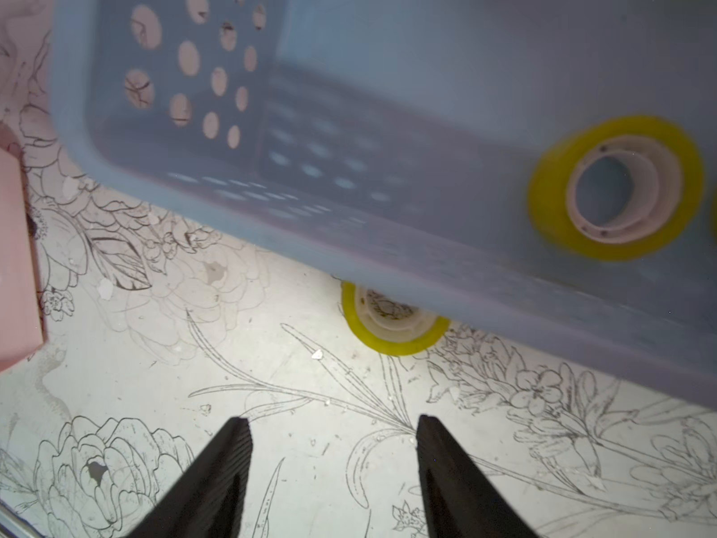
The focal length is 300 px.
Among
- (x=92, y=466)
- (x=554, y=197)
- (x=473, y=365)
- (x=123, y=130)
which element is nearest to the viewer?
(x=123, y=130)

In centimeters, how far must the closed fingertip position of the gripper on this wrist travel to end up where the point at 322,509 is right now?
10.6

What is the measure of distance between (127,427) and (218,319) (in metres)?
0.094

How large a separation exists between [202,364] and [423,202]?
0.472 ft

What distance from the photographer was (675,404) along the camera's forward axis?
0.476 feet

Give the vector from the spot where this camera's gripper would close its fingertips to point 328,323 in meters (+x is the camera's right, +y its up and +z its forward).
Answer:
(-0.008, 0.024, 0.059)

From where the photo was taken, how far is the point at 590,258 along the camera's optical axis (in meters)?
0.138

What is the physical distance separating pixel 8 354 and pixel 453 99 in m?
0.293

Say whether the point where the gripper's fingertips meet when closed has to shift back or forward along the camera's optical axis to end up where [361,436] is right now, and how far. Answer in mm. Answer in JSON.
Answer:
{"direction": "forward", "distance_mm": 66}

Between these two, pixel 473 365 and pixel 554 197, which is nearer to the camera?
pixel 554 197

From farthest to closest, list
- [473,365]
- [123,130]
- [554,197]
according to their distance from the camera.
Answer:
[473,365] > [554,197] > [123,130]

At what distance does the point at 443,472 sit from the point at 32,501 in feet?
0.955

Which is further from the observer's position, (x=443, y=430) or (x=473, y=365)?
(x=473, y=365)

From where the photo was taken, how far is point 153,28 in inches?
2.96

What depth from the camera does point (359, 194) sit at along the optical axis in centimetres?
14.3

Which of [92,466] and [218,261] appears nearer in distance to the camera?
[218,261]

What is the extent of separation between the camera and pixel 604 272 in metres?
0.138

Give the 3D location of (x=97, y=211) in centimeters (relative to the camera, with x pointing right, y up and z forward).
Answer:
(-14.8, 3.0, 15.8)

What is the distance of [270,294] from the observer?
15.5 cm

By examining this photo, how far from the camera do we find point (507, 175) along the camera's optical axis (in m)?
0.137

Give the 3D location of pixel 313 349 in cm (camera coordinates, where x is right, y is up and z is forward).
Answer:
(-2.4, -3.9, 15.7)

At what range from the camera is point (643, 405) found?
0.480 ft

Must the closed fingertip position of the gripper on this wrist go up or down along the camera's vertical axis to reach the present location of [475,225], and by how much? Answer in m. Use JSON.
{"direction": "up", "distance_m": 0.068}

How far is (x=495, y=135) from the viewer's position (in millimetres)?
135

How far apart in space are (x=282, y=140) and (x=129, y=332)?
0.137 meters

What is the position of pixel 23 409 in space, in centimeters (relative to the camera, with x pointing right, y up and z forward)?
(-22.3, -8.7, 18.2)

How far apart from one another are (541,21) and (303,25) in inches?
3.93
